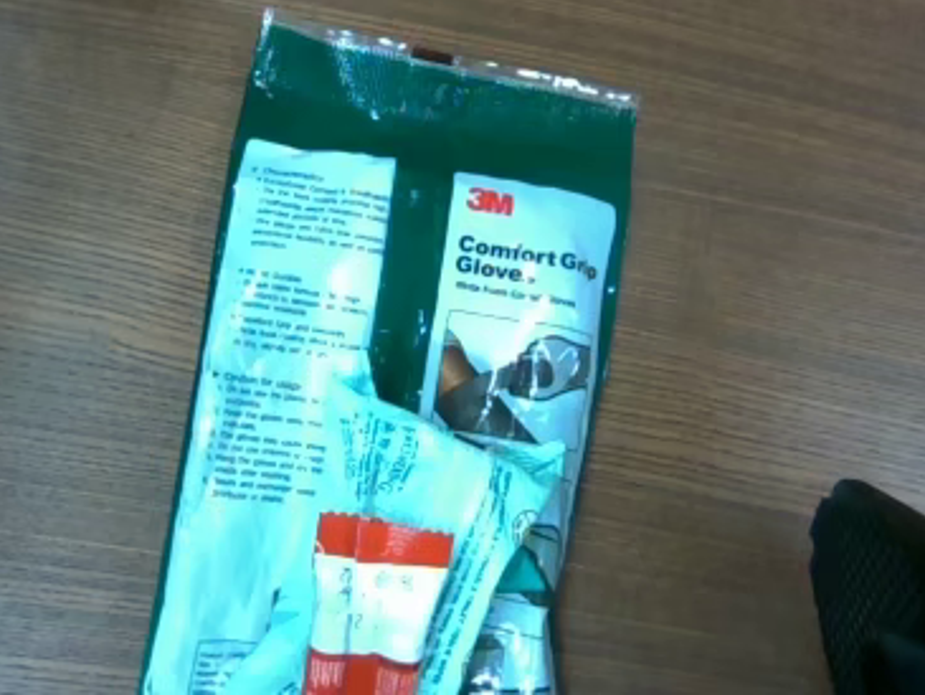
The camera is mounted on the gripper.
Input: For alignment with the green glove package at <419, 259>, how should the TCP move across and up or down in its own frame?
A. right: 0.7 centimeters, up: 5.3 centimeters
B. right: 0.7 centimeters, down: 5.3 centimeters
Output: B
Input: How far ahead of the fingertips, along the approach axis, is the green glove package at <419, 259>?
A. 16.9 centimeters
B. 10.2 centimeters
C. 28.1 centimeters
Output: A
